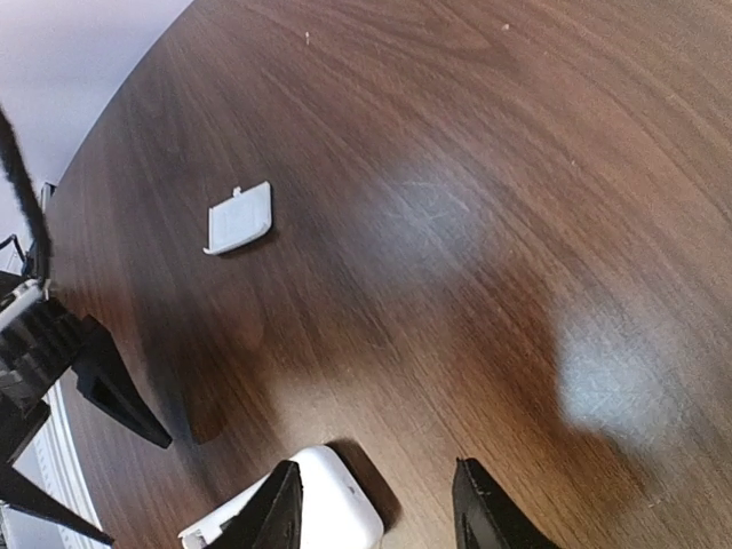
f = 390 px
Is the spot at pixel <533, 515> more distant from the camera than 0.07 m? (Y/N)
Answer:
Y
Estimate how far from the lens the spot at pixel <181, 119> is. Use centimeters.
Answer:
29.1 cm
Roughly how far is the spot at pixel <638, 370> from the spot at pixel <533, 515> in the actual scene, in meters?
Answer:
0.071 m
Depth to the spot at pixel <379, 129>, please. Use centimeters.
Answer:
19.7 cm
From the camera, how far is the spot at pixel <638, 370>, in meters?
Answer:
0.122 m
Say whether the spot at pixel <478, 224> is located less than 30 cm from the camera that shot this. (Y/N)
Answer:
Y
